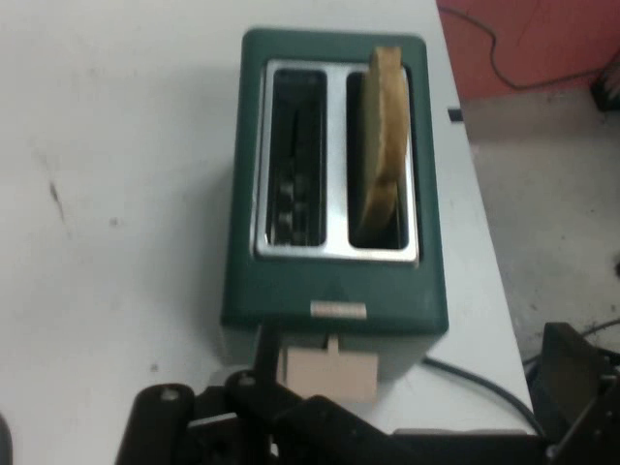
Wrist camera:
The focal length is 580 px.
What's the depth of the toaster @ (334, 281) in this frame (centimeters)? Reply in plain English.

In this image, the depth of the toaster @ (334, 281) is roughly 32.4 centimeters.

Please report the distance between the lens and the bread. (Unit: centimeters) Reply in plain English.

Along the camera's viewing axis, the bread is 31.1 centimeters out.

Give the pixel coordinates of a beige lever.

(330, 373)

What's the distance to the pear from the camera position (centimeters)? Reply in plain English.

No pear in view, so I can't say.

